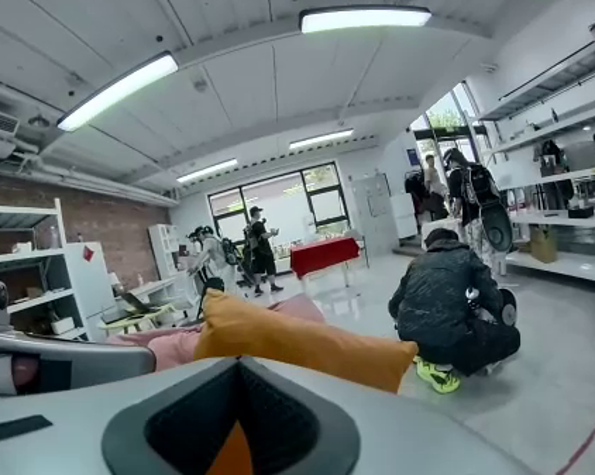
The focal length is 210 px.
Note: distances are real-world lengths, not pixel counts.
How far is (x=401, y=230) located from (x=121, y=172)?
19.617ft

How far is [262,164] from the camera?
4752 mm

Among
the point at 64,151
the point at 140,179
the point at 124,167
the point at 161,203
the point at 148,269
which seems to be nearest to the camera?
the point at 64,151

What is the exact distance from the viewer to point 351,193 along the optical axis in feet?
16.36

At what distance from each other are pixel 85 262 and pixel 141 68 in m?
2.00

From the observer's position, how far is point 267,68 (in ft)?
6.81

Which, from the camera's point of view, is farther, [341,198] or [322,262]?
[341,198]

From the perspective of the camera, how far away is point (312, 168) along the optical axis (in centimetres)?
488.8

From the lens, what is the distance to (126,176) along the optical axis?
3.07 m

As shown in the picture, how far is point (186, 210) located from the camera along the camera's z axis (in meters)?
4.57

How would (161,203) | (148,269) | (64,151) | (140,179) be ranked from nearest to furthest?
(64,151)
(140,179)
(148,269)
(161,203)

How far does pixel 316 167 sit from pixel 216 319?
4912 millimetres

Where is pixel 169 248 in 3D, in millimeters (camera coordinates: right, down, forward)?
(-2770, 223, 4112)

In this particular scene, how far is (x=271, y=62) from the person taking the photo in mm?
2004

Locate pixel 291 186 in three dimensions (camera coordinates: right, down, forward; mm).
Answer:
(-121, -1150, 4863)

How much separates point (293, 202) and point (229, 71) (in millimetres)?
3186

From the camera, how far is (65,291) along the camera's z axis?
1205 millimetres

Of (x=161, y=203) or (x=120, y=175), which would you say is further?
(x=161, y=203)

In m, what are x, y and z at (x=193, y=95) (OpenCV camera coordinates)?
(-1.105, -1.705, 2.058)

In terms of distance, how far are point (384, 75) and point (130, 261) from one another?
504.1 centimetres

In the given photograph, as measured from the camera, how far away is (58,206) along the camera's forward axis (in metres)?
1.28

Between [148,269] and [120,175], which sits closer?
[120,175]

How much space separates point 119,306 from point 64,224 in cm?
139.5
